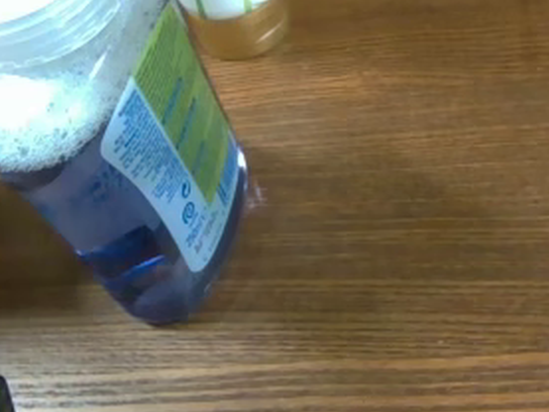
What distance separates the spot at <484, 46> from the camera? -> Close to 27.6 cm.
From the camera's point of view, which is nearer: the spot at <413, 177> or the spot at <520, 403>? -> That would be the spot at <520, 403>.
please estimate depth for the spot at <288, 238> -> 24.4 cm, roughly.
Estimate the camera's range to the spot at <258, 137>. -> 27.6 cm, roughly.
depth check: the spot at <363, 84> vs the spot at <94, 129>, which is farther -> The spot at <363, 84> is the farther one.
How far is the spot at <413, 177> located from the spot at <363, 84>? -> The distance is about 5.6 cm.
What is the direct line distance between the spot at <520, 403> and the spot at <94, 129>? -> Roughly 14.6 cm in a straight line.
